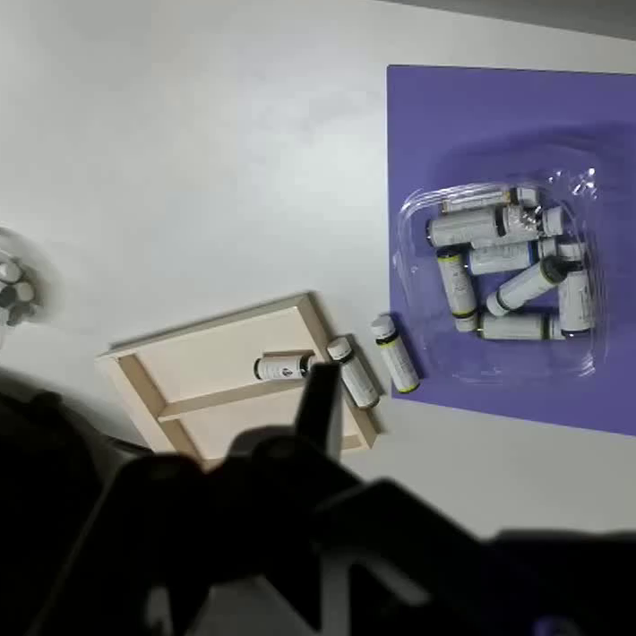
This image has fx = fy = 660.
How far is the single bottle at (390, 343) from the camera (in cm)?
66.0
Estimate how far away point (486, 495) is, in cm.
72.7
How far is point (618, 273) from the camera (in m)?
0.56
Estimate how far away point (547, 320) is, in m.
0.57
